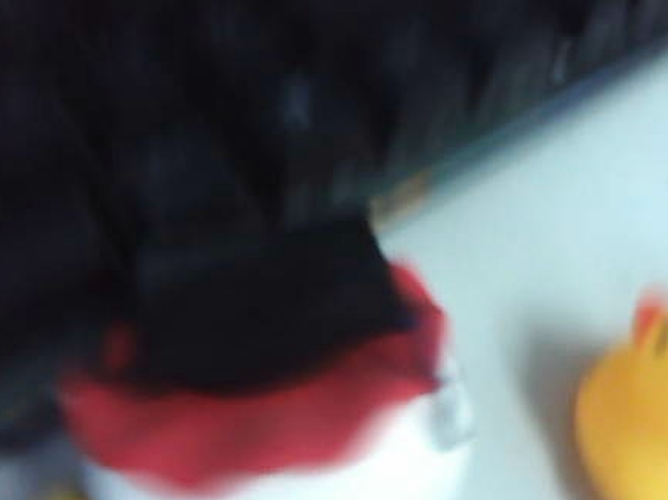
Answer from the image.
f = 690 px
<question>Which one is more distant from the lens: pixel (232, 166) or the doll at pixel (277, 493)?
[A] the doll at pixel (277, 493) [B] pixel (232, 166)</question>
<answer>B</answer>
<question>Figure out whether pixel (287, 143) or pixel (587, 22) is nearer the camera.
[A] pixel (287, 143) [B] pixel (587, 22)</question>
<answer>A</answer>
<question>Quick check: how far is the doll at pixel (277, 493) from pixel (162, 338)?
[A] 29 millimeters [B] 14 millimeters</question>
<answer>A</answer>
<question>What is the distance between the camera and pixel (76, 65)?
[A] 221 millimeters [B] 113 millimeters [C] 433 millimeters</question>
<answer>B</answer>
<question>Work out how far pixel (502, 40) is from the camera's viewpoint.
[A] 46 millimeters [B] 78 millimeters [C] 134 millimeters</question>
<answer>C</answer>
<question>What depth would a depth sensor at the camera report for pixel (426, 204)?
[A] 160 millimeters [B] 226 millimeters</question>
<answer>A</answer>
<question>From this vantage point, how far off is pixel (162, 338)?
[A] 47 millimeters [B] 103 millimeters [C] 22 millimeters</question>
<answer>B</answer>
